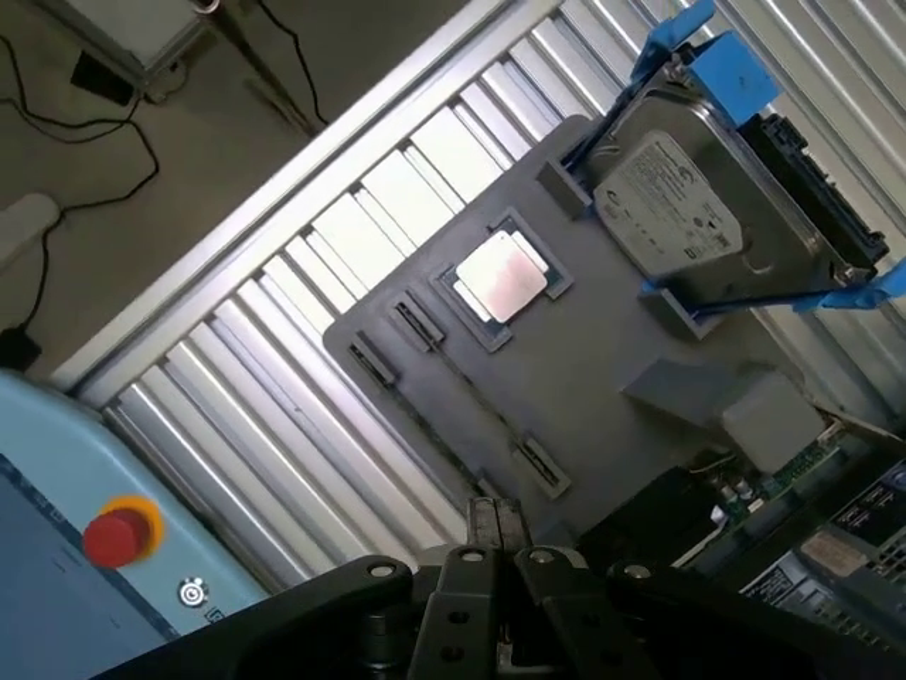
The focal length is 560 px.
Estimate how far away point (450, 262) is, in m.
0.320
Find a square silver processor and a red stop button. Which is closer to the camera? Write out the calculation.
Square silver processor: pixel (501, 276), depth ≈ 31.8 cm
Red stop button: pixel (118, 534), depth ≈ 28.4 cm
Compare the depths: 28.4 < 31.8
Closer to the camera: red stop button
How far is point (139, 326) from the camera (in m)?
0.338
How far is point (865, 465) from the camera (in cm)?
32.8
